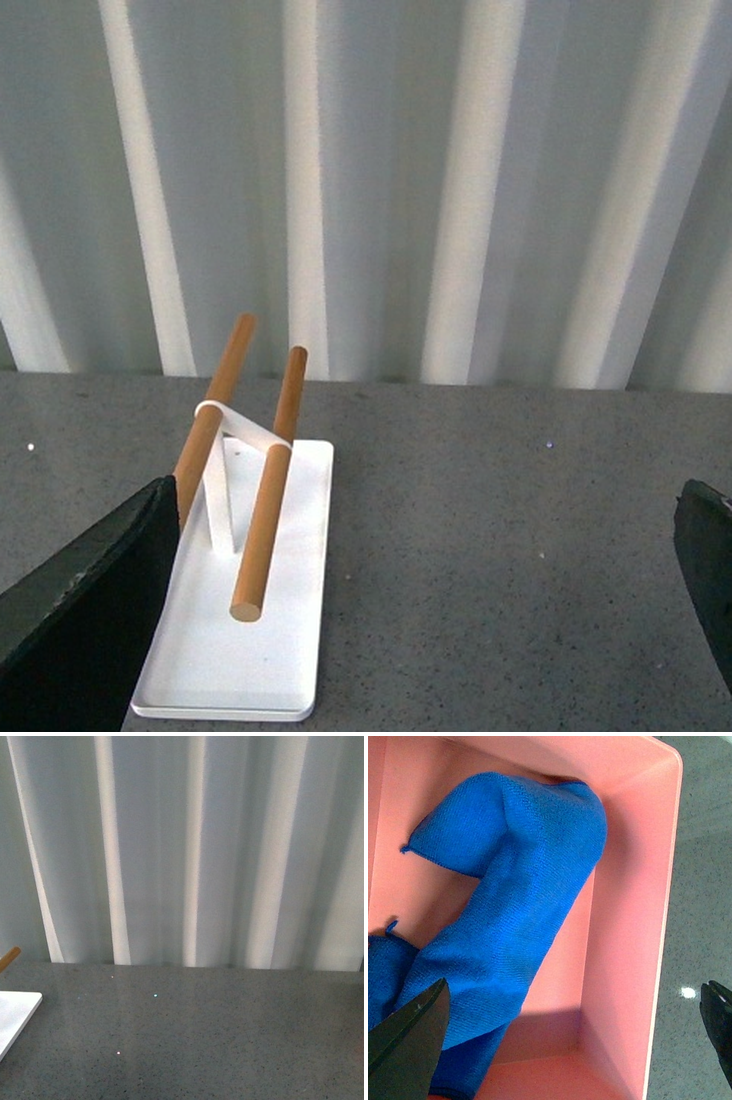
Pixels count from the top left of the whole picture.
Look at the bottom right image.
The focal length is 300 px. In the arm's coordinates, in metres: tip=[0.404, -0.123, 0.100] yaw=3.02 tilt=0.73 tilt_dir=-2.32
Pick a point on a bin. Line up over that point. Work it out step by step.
Bin: at (632, 910)
Where the gripper would land: (465, 957)
Offset right in the picture ≈ 0.160 m
Offset up in the picture ≈ 0.043 m
Picture right, in the arm's axes = (cos(yaw), sin(yaw)) = (cos(3.02), sin(3.02)) = (-0.993, 0.121)
Picture up, in the arm's axes = (-sin(yaw), cos(yaw)) = (-0.121, -0.993)
Move = offset right * picture right + offset up * picture up = 0.160 * (-0.993, 0.121) + 0.043 * (-0.121, -0.993) = (-0.164, -0.023) m
Target = tip + move = (0.404, -0.123) + (-0.164, -0.023) = (0.240, -0.146) m
Distance to move = sqrt((-0.164)^2 + (-0.023)^2) = 0.166 m
Lined up before the move (within 0.02 m)? 0.166 >= 0.02, so no
